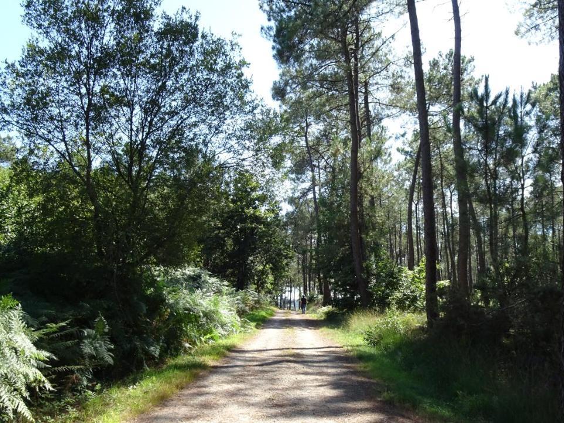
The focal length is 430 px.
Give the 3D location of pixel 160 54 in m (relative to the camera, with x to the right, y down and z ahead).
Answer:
(-2.93, -3.80, 10.61)

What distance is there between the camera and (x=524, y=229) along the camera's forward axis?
35.4 ft

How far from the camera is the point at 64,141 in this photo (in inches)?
408

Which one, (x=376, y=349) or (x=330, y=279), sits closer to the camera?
(x=376, y=349)

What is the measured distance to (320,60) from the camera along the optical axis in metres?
18.4

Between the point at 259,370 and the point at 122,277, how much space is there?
13.3 ft

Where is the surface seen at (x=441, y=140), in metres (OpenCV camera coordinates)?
(8.59, -3.79, 22.90)

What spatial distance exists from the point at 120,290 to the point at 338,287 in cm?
1430

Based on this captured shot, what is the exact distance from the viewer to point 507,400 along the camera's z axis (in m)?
5.65

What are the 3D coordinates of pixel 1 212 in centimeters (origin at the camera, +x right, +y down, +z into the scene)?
(-728, 2, 1160)

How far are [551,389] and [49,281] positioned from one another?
998 centimetres

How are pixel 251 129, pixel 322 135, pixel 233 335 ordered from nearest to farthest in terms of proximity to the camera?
pixel 251 129, pixel 233 335, pixel 322 135

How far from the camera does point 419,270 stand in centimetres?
2098

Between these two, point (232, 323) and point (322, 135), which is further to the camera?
point (322, 135)

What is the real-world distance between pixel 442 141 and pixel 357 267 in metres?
8.59

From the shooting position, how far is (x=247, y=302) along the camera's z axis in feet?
85.1

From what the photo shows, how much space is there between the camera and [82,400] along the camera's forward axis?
6317 millimetres

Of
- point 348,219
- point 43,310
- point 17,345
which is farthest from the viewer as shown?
point 348,219

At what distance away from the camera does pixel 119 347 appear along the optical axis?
8.77m

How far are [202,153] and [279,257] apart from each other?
24.3 meters

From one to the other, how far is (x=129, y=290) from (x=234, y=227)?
20.0 m

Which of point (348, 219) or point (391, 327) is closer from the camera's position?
point (391, 327)

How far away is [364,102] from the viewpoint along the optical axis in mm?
22351
